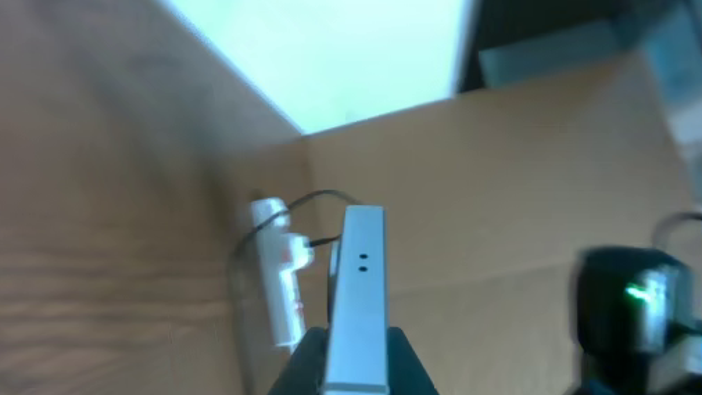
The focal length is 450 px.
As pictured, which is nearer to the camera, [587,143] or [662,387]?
[662,387]

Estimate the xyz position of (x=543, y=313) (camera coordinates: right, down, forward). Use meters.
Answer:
(0.396, 0.240, 0.932)

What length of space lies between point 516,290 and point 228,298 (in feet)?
2.16

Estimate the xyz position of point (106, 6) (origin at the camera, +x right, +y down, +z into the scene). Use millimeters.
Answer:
(-215, -168, 390)

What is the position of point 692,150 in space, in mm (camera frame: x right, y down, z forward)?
(2215, -306, 2905)

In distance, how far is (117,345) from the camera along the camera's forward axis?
318mm

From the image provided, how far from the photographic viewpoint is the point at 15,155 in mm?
265

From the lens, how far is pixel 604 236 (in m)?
0.92

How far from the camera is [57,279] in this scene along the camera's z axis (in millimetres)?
277

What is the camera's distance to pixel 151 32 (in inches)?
18.16

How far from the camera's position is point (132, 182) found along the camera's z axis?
0.38 meters

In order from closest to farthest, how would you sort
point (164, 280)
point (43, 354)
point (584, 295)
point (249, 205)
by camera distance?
point (43, 354) < point (584, 295) < point (164, 280) < point (249, 205)

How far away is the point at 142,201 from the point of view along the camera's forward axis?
384mm

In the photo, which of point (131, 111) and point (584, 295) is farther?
point (131, 111)

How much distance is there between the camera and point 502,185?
0.97 metres

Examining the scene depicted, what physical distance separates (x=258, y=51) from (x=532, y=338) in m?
0.77

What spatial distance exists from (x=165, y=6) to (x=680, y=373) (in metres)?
0.55

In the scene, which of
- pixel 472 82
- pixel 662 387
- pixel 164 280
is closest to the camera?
pixel 662 387

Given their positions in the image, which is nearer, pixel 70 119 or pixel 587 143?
pixel 70 119

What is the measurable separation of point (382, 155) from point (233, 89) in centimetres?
45.2

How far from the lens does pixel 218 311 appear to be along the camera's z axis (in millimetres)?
481

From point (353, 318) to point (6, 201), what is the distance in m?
0.26

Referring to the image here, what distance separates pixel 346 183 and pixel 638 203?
615mm
